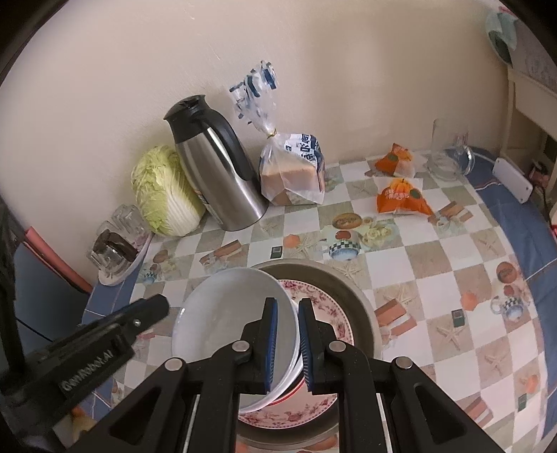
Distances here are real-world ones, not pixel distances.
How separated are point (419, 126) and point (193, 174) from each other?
51.7 cm

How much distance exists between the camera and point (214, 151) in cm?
34.9

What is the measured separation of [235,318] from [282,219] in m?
0.278

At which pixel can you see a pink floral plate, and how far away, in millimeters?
(329, 312), 230 millimeters

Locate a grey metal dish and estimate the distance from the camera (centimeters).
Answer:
[365, 309], 20.6 centimeters

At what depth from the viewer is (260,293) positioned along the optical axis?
170 millimetres

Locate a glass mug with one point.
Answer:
(450, 152)

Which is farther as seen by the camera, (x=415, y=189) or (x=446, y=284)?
(x=415, y=189)

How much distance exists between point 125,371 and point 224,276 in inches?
15.09

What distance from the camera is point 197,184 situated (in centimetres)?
38.1

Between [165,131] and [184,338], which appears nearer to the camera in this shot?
[184,338]

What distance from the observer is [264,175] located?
38.3 cm

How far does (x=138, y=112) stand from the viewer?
406mm

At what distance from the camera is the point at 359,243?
334 millimetres

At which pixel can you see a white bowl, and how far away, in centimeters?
(230, 316), 17.2 centimeters

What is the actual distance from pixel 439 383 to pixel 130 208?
776mm

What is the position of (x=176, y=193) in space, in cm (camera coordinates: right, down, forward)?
(-20.7, -7.0, 40.8)

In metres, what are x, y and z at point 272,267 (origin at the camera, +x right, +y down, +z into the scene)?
(-0.009, 0.054, 0.287)

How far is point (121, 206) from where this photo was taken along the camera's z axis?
0.583 metres

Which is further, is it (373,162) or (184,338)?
(373,162)

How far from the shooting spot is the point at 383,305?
256 mm
